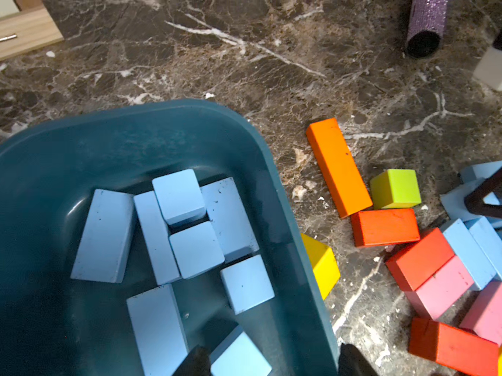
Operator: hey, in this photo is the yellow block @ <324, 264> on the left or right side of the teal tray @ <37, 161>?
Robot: Right
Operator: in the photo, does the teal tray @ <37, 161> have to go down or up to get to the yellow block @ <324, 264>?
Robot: Down
